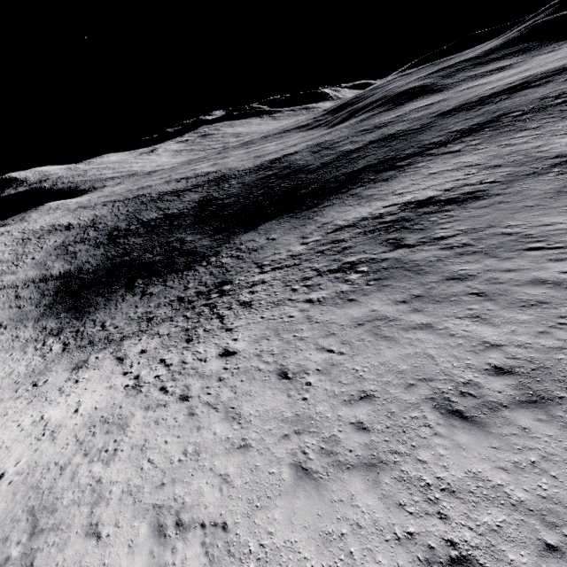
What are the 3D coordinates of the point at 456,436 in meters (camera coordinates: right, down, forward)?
(4.13, 3.64, 6.76)

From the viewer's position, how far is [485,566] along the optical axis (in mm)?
4707

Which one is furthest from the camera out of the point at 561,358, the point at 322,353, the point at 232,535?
the point at 322,353

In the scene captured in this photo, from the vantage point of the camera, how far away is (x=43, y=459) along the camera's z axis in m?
12.8

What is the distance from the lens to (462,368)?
27.7 feet

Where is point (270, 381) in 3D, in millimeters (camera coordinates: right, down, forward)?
(-521, 3971, 11500)

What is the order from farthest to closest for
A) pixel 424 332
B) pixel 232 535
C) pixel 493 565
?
1. pixel 424 332
2. pixel 232 535
3. pixel 493 565

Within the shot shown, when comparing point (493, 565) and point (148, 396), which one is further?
point (148, 396)

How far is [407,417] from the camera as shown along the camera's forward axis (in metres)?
7.68

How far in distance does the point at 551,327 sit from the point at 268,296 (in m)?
15.0

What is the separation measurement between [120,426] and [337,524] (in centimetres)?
1111

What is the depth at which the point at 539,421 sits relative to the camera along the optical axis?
6.38m

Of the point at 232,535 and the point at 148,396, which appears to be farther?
the point at 148,396

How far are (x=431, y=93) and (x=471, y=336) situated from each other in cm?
9042

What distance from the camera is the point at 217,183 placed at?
74.8 meters

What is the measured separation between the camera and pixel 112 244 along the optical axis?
59562 millimetres

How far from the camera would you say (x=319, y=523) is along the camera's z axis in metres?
6.20

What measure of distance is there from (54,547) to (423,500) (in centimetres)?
1021

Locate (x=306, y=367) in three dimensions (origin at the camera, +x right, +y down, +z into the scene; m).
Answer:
(0.91, 3.37, 11.41)

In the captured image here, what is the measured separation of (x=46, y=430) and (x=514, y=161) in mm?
36053

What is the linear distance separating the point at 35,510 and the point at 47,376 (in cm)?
2046

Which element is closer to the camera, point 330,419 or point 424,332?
point 330,419

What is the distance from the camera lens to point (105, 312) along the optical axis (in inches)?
1487
